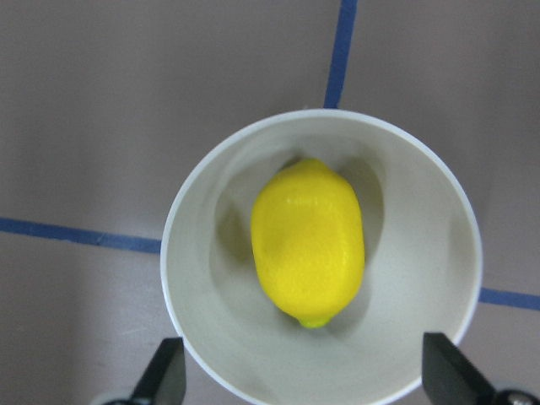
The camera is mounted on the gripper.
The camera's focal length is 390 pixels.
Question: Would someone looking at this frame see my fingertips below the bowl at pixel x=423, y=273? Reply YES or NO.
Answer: YES

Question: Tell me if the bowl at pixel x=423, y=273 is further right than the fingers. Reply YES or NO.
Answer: YES

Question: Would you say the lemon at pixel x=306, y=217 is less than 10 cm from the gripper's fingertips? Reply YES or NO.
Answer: YES

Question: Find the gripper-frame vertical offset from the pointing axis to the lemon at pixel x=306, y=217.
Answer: up by 0.046 m

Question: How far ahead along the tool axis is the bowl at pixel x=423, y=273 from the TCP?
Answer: approximately 0.058 m

